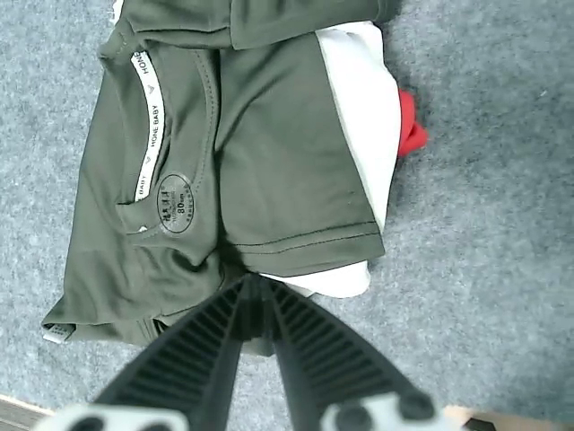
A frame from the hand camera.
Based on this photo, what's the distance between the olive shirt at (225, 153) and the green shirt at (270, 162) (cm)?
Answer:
Around 2.3 cm, point to point.
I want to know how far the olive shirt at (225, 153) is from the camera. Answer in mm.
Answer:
It's 190 mm away.
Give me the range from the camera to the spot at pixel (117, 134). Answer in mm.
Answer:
The spot at pixel (117, 134) sits about 223 mm away.
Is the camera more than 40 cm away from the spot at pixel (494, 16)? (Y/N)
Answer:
N
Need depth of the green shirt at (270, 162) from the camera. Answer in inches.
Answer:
It's roughly 7.2 in from the lens.
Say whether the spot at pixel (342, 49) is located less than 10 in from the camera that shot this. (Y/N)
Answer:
Y
